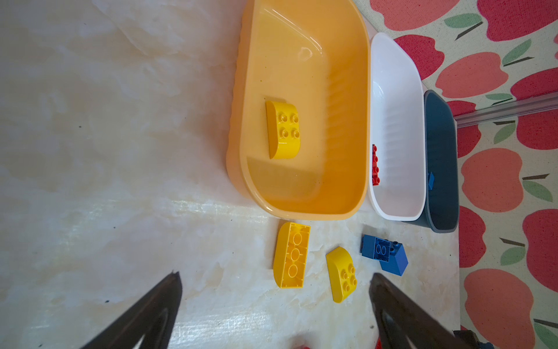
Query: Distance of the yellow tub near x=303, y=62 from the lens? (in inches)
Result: 10.6
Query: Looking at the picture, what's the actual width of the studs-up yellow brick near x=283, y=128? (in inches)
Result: 1.4
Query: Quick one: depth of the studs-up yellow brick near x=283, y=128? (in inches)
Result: 8.6
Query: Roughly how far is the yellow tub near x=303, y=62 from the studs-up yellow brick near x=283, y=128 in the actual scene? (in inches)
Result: 4.4
